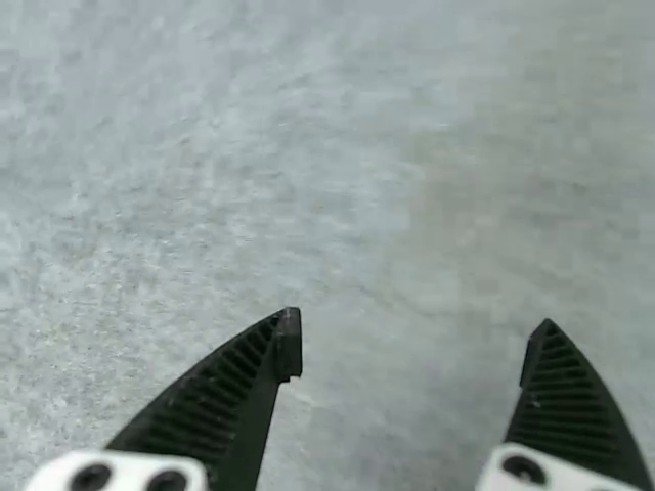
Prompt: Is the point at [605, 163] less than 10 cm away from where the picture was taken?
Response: no

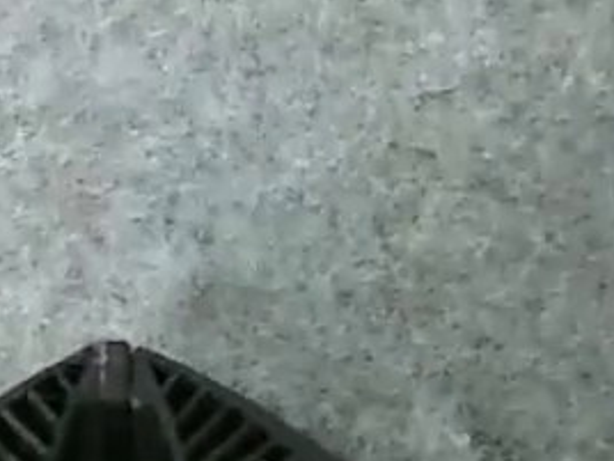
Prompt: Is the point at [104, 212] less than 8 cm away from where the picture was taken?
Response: no

